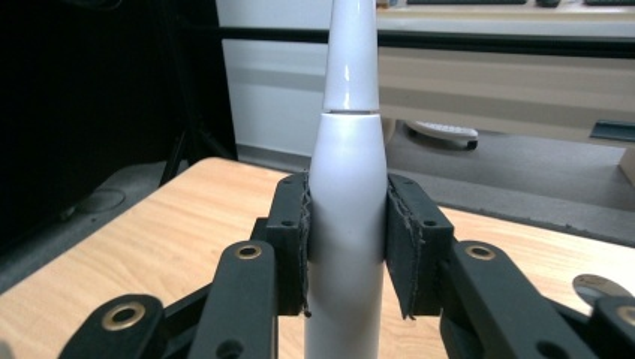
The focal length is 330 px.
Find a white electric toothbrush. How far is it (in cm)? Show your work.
Position in the image: (346, 172)
Opposite edges: (309, 178), (387, 180)
Apparent size = √((387 − 309)² + (180 − 178)²) = 78 px
Physical size ≈ 2.2 cm
Distance from the camera = focal length × physical size / apparent size = 330 × 2.2 / 78 = 9.3 cm
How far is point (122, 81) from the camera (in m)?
1.37
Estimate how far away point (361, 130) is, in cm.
8.9
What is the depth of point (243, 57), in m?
1.52
